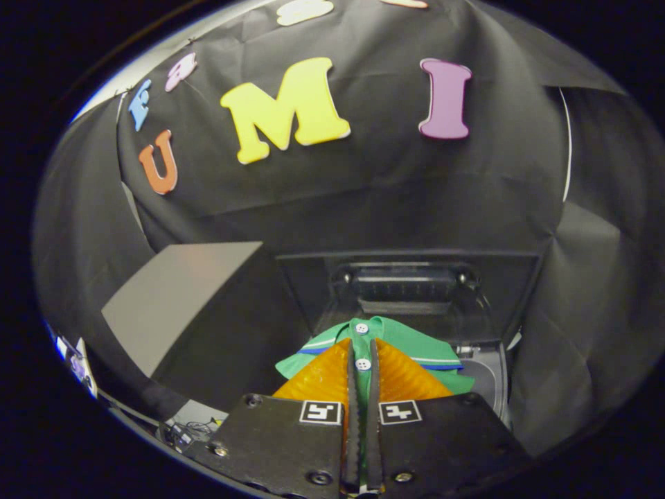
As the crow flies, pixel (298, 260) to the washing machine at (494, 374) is 72.0 centimetres.
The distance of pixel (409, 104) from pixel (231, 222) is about 73.0 centimetres.
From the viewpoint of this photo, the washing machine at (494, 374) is 22.5 centimetres away.
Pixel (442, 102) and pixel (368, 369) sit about 64.2 centimetres from each other.
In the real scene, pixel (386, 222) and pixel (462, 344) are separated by 46.5 centimetres, point to point.
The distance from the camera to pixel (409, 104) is 42.6 centimetres.
